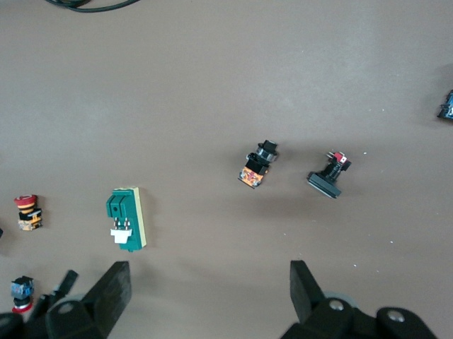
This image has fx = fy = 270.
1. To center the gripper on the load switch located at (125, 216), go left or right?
Left
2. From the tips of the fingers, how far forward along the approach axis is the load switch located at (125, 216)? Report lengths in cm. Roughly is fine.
33 cm
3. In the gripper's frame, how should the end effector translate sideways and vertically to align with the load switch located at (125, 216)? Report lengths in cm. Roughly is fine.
17 cm to the left and 6 cm down
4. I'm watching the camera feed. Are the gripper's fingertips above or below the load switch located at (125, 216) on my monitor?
Below
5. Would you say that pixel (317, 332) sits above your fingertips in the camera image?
No
